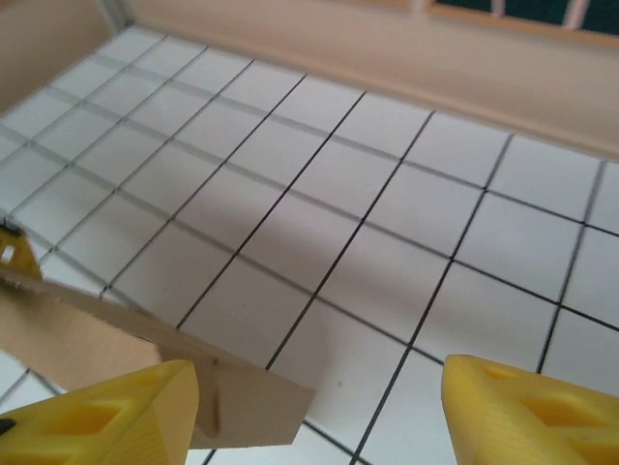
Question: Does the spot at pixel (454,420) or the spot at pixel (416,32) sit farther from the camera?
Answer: The spot at pixel (416,32).

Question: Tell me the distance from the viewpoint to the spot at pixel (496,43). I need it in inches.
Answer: 16.8 inches.

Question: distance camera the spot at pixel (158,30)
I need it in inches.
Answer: 27.8 inches.

